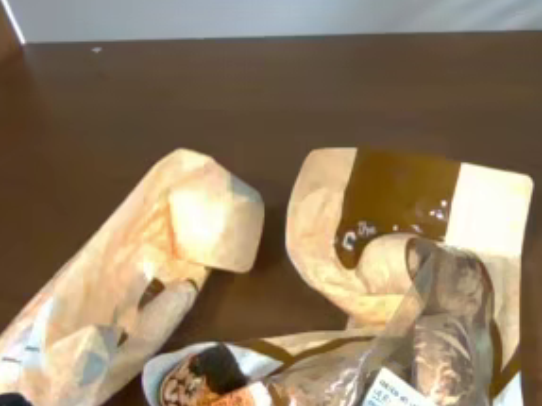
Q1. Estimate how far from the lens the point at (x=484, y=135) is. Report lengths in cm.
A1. roughly 42.9 cm

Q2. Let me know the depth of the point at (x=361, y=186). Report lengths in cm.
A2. roughly 31.3 cm

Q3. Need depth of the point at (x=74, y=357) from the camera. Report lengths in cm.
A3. roughly 26.0 cm

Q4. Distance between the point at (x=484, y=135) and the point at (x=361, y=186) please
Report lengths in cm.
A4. roughly 16.4 cm

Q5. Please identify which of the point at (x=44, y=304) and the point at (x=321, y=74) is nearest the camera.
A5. the point at (x=44, y=304)

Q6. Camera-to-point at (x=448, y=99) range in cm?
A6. roughly 48.2 cm

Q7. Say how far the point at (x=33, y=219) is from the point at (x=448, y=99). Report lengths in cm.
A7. roughly 31.9 cm

